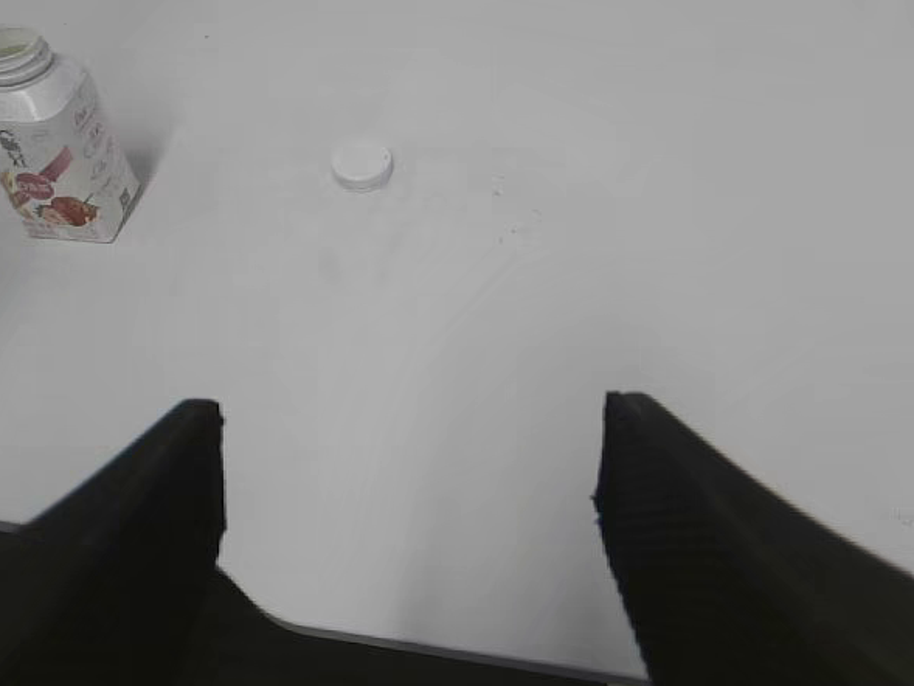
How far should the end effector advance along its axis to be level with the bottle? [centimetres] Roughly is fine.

30cm

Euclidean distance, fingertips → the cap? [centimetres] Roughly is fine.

38cm

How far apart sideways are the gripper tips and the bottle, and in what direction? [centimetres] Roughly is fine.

left: 19cm

